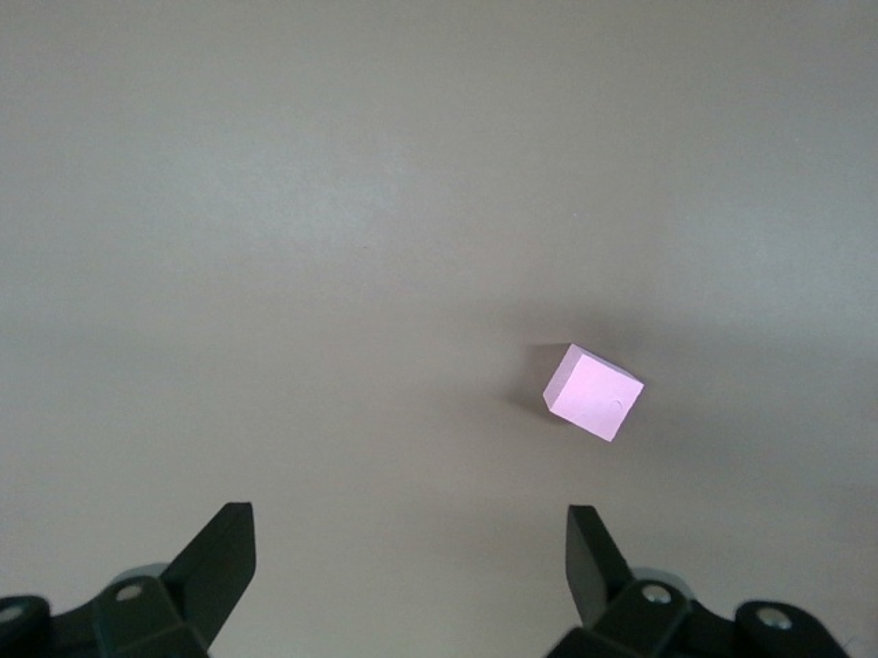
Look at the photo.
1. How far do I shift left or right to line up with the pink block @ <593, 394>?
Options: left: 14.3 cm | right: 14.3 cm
right: 14.3 cm
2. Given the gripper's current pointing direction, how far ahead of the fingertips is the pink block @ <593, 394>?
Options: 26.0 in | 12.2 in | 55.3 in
12.2 in
